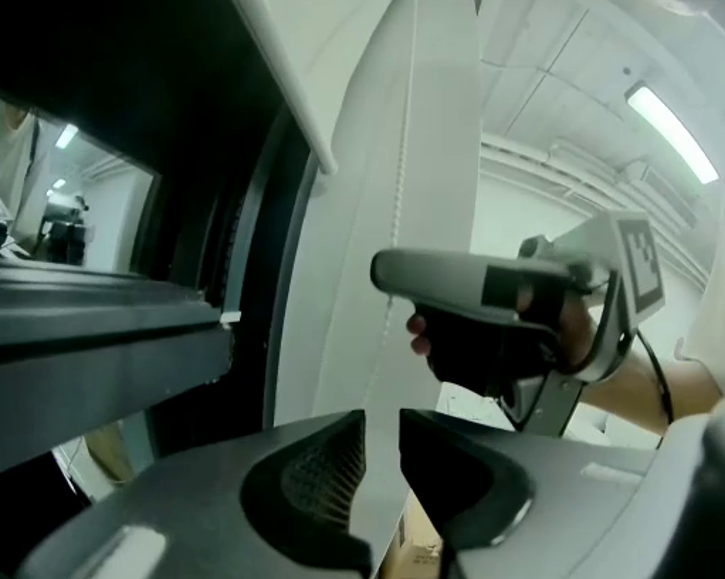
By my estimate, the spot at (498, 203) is 1.78 meters from the camera.
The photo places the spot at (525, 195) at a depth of 1.73 meters.
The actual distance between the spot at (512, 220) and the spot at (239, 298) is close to 2.30 meters.
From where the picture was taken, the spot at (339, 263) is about 0.28 meters away.
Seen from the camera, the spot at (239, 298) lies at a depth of 0.24 meters.
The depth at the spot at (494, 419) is 1.45 meters.
